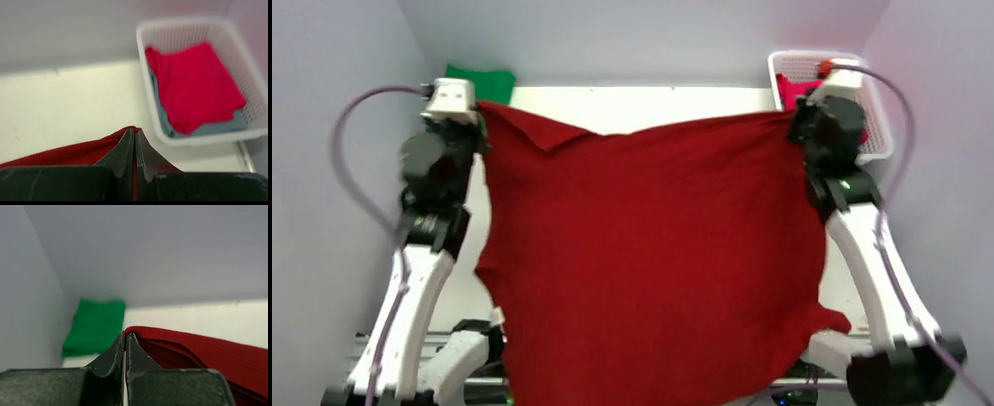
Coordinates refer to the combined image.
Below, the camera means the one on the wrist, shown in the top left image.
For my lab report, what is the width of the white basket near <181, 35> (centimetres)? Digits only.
27
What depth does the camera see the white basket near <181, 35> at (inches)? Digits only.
22
